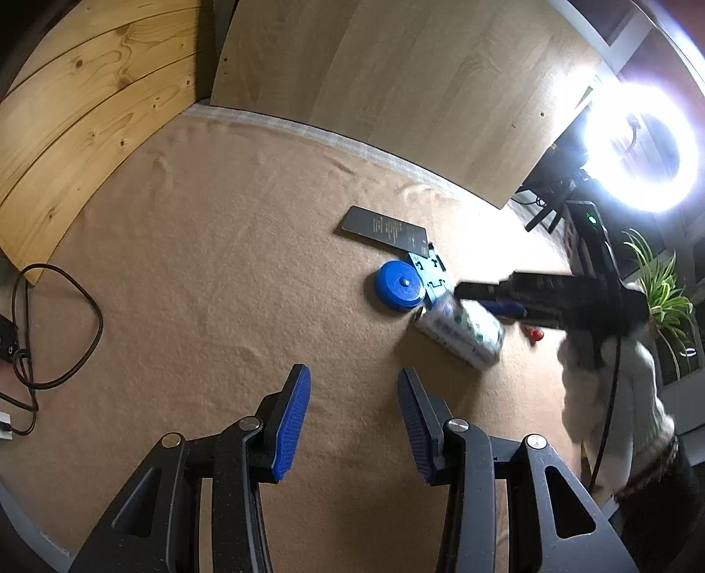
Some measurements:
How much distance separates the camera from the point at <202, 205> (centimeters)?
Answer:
About 22.3 cm
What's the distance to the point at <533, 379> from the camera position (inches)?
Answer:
About 10.9 in
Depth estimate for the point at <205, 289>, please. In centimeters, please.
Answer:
About 19.2 cm
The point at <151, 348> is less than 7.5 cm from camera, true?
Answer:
No
